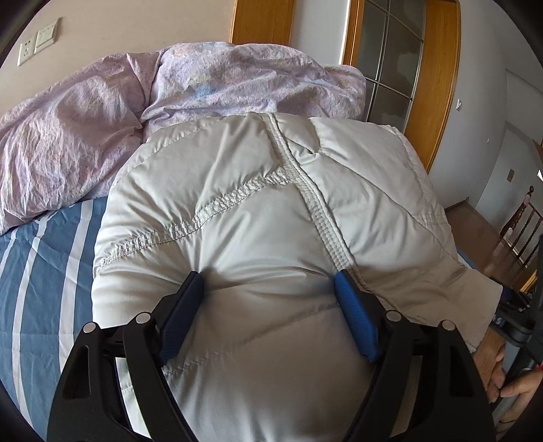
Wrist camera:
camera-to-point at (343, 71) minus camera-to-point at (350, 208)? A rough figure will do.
Around 34 cm.

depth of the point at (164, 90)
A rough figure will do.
Around 31 cm.

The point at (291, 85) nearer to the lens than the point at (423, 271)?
No.

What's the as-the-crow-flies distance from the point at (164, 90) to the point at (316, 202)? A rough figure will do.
Around 38 cm.

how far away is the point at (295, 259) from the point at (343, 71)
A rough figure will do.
Around 61 cm.

